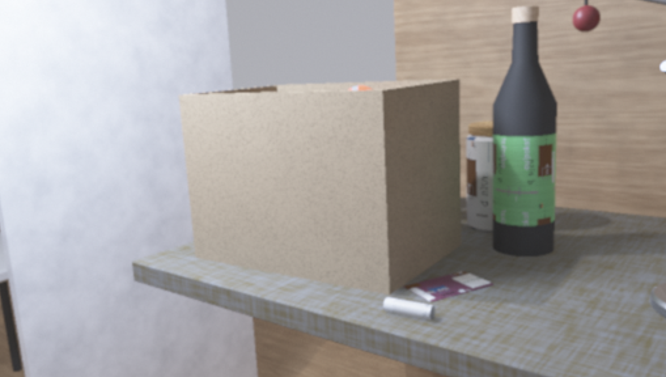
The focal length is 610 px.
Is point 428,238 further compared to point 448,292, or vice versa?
point 428,238

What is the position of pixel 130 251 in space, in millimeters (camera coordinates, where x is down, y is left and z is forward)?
(130, 416, 1243)

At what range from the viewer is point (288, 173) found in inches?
27.91

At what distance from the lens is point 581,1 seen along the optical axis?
1076 mm

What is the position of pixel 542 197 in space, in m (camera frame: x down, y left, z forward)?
(0.011, -0.255, 0.750)

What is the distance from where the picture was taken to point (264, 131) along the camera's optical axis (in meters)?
0.716

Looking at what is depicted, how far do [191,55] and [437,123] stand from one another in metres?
0.761

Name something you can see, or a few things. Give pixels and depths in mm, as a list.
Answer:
- battery (410, 308): 599 mm
- ball (586, 18): 582 mm
- bottle (524, 148): 738 mm
- card (448, 286): 679 mm

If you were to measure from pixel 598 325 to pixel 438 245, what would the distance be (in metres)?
0.233

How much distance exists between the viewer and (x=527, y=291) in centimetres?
65.5

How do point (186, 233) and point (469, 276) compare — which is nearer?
point (469, 276)

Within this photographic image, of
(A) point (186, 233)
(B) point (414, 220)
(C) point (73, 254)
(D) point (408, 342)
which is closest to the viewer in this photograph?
(D) point (408, 342)

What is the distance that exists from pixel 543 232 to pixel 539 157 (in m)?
0.094

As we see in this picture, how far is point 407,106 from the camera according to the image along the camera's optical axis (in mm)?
667

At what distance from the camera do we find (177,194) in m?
1.325

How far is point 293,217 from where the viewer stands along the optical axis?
718mm

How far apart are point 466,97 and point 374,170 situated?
0.661 meters

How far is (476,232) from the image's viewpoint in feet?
2.886
